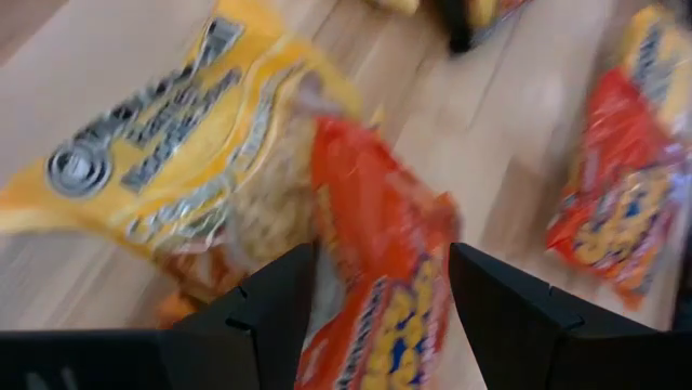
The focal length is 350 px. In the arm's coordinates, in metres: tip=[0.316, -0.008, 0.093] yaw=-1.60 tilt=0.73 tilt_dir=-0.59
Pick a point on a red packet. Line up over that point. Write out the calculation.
Red packet: at (377, 270)
Going straight down, the gripper lands at: (340, 266)
Offset right in the picture ≈ 0.015 m
Offset up in the picture ≈ -0.002 m
Picture right, in the arm's axes = (cos(yaw), sin(yaw)) = (cos(-1.60), sin(-1.60)) = (-0.029, -1.000)
Picture up, in the arm's axes = (-sin(yaw), cos(yaw)) = (1.000, -0.029)
Move = offset right · picture right + offset up · picture up = 0.015 · (-0.029, -1.000) + (-0.002) · (1.000, -0.029) = (-0.002, -0.015) m
New position = tip + move = (0.316, -0.008) + (-0.002, -0.015) = (0.314, -0.023) m
Distance to move = √((-0.002)² + (-0.015)²) = 0.015 m
Lined up to begin with (within 0.02 m)? 0.015 < 0.02, so yes
